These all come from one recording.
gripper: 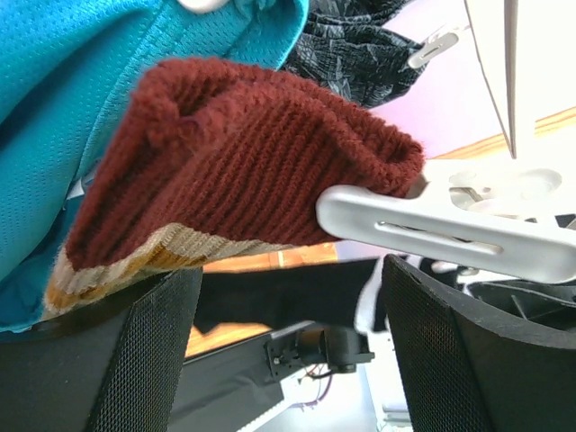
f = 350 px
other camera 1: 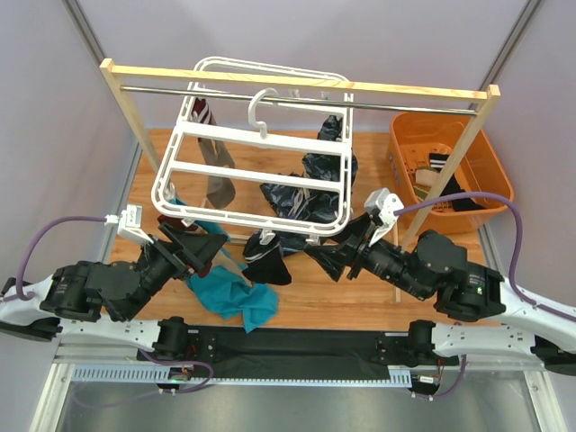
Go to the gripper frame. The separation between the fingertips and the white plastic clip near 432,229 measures 7 centimetres.
